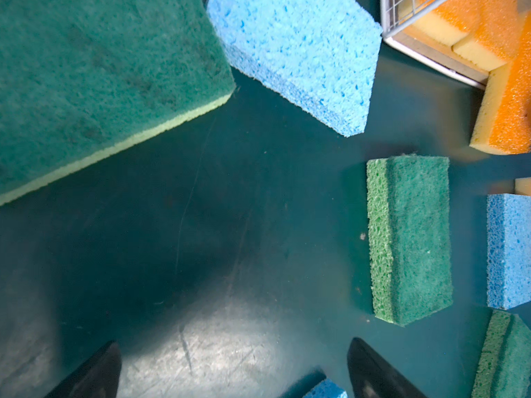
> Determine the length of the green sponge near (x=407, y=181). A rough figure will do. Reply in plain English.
Approximately 11 centimetres.
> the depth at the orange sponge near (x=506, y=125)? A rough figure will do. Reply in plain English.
Roughly 22 centimetres from the viewpoint.
